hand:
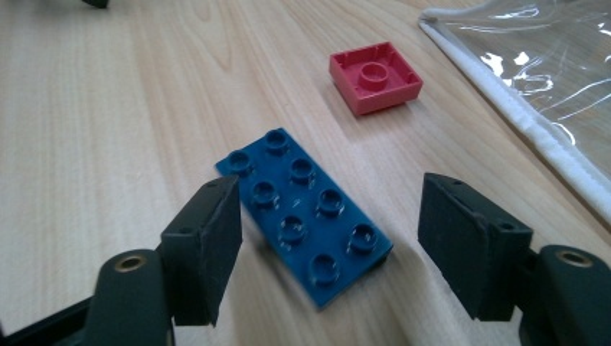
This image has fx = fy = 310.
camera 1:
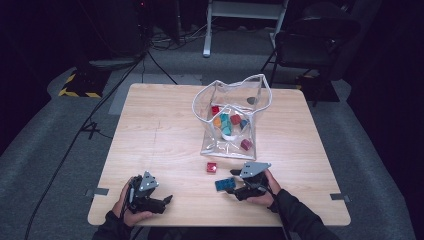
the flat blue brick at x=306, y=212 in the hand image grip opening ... 3 cm
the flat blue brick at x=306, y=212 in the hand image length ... 6 cm
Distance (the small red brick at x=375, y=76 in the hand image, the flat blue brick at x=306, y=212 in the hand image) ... 8 cm
